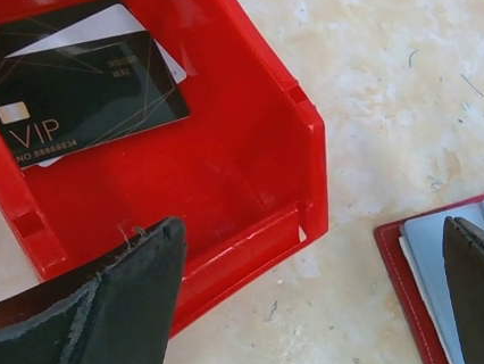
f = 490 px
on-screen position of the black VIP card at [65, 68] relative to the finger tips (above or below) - above
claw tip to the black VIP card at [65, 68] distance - 0.158 metres
